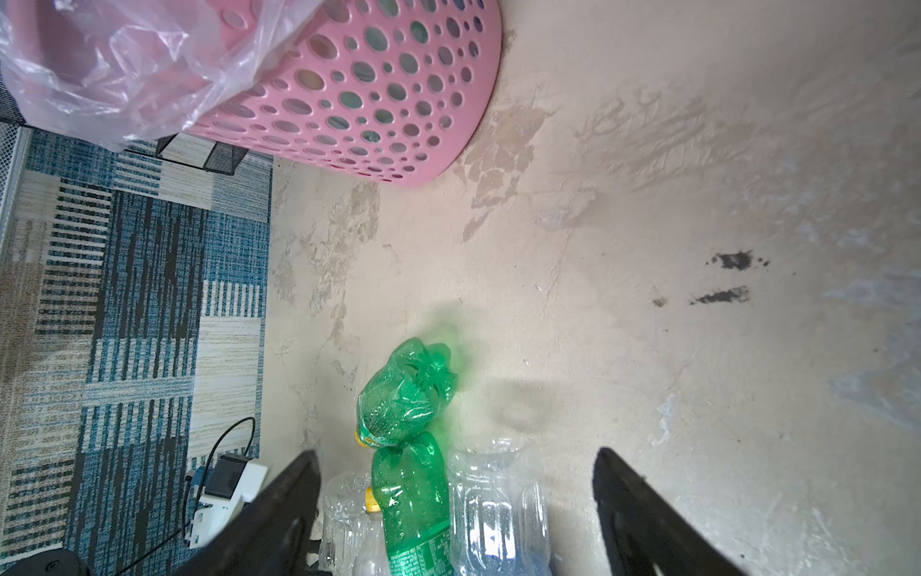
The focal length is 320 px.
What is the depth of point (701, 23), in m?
0.183
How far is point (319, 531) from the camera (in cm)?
36.4
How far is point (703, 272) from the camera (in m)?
0.173
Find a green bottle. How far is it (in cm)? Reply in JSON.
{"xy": [407, 392], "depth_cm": 23.9}
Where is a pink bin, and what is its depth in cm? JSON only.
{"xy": [372, 101], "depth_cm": 22.1}
